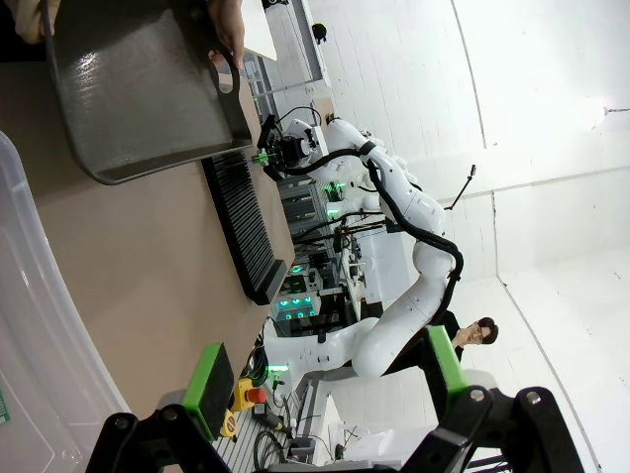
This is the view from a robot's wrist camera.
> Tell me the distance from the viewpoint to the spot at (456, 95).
The depth is 3815 millimetres.
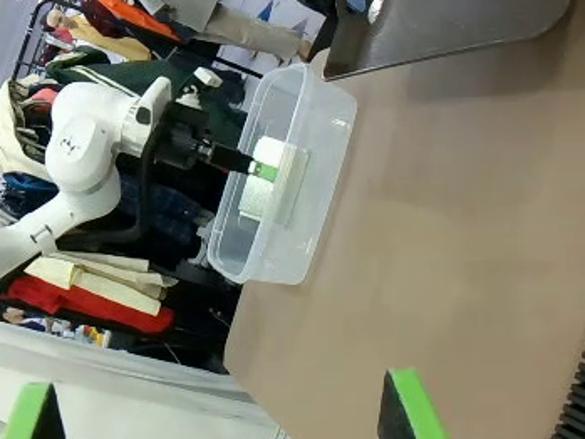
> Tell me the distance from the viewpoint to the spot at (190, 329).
The depth is 2191 millimetres.
